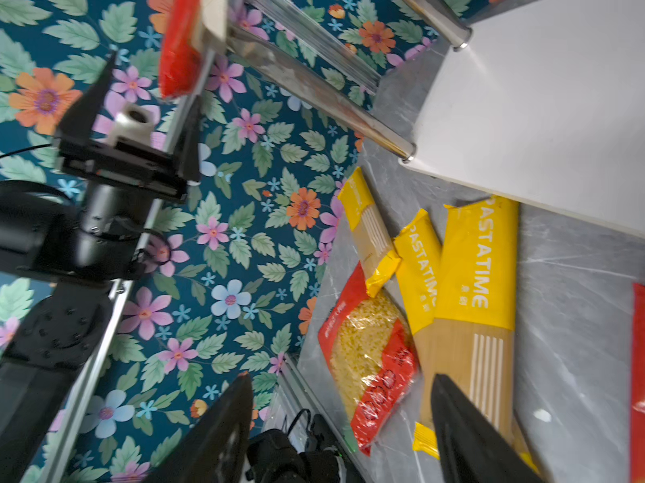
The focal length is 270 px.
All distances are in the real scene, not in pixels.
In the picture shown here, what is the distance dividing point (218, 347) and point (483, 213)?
0.617 meters

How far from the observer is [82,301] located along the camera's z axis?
0.903 feet

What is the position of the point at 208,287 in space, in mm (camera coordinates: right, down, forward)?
(-256, 97, 640)

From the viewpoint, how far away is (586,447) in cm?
20.9

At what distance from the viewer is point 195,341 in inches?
25.09

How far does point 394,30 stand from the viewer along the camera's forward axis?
0.573 m

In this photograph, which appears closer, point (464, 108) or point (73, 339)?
point (73, 339)

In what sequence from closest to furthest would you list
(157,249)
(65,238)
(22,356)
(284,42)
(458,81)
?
(22,356) → (65,238) → (458,81) → (157,249) → (284,42)

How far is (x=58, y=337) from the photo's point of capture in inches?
10.53

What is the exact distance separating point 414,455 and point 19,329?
427 millimetres

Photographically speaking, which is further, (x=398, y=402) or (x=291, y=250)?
(x=291, y=250)

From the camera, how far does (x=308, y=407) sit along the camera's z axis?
566 millimetres

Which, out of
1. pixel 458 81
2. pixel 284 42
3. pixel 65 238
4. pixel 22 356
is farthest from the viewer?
pixel 284 42

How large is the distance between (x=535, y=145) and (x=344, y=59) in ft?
1.961

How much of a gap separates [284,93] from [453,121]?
46.4 centimetres

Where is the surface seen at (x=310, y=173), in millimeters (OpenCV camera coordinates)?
(-27, -172, 718)

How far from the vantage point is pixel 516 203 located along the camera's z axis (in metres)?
0.297

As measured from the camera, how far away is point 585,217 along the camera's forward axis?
0.199 metres

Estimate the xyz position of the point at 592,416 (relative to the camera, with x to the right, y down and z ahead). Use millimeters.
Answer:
(220, 134, 210)

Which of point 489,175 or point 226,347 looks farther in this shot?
point 226,347

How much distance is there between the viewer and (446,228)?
35.4cm

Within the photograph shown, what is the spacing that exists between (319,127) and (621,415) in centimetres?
70.3

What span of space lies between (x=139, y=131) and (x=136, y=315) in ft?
1.302
